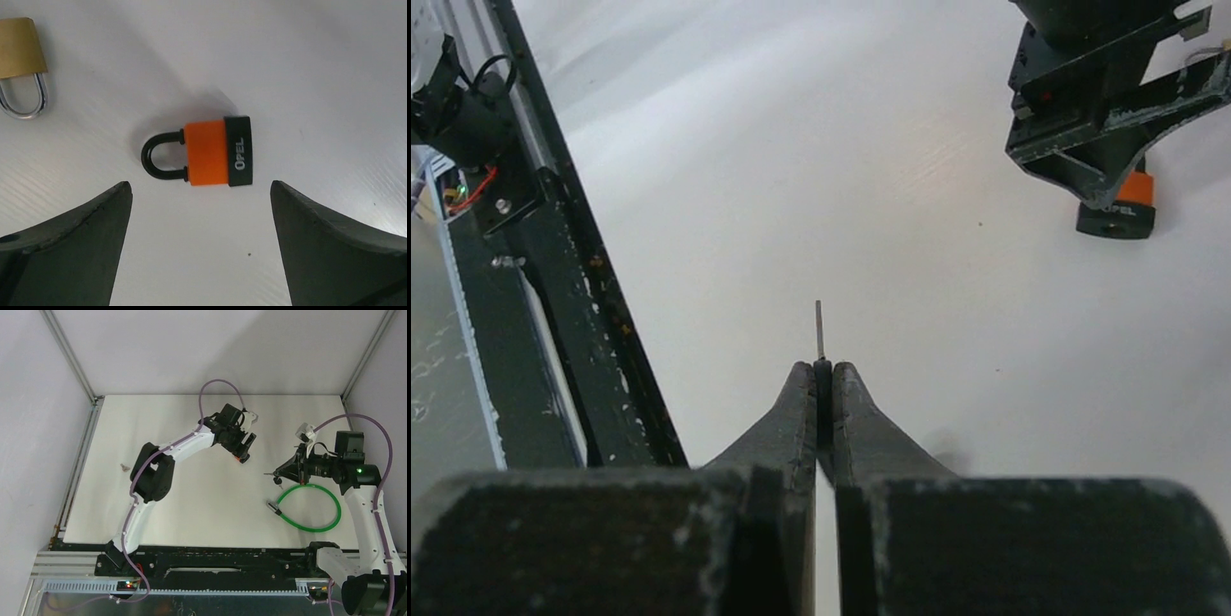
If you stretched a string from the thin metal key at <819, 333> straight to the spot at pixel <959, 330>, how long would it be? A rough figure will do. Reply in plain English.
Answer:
Roughly 0.10m in a straight line.
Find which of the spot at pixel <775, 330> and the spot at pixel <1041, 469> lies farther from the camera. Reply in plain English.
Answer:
The spot at pixel <775, 330> is the more distant one.
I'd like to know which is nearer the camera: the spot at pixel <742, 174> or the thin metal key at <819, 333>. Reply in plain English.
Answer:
The thin metal key at <819, 333> is closer.
